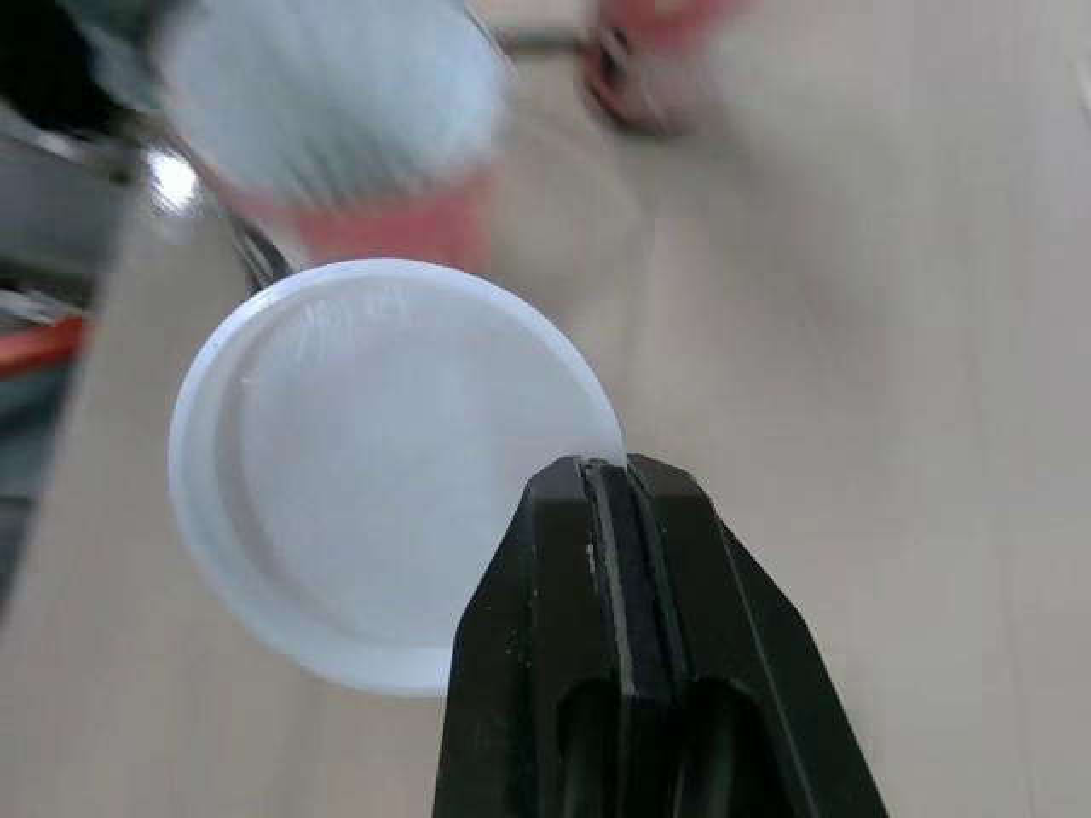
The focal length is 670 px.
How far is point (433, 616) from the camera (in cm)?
11.3
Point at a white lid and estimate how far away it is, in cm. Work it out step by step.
Location: (369, 416)
Edges: (244, 618), (502, 290)
Span in the image = sqrt((502 - 244)^2 + (618 - 290)^2) = 417 px
Actual span ≈ 6.6 cm
Distance = focal length * actual span / span in the image = 670 * 6.6 / 417 = 10.6 cm
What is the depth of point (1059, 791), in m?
0.24
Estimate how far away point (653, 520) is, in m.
0.07
